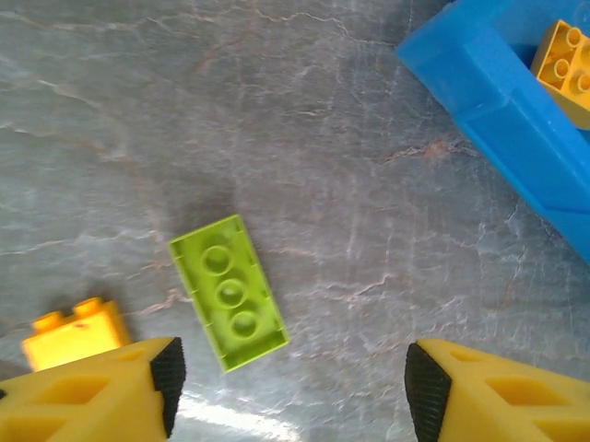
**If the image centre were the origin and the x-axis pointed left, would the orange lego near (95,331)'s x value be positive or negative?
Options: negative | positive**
positive

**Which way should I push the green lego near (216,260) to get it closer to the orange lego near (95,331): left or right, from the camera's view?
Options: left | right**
left

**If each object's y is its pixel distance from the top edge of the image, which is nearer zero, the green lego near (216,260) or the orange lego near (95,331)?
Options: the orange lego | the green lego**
the green lego

